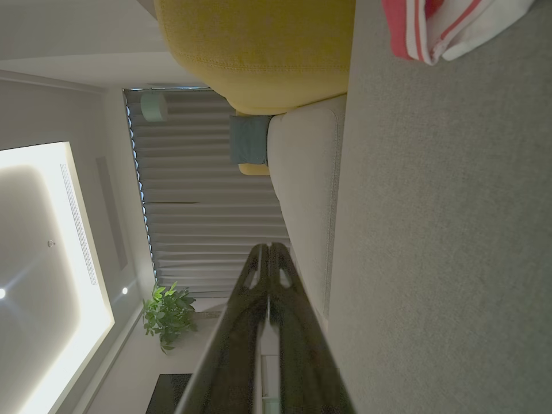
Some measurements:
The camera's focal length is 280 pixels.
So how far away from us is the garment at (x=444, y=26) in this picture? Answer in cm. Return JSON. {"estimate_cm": 16}
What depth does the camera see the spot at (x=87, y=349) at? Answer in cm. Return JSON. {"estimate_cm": 295}
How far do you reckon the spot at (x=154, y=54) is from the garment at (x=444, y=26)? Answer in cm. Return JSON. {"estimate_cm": 194}
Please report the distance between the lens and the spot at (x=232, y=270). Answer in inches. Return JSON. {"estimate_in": 164}
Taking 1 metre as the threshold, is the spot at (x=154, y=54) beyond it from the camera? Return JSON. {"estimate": true}
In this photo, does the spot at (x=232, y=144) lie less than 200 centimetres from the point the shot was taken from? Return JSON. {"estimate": false}
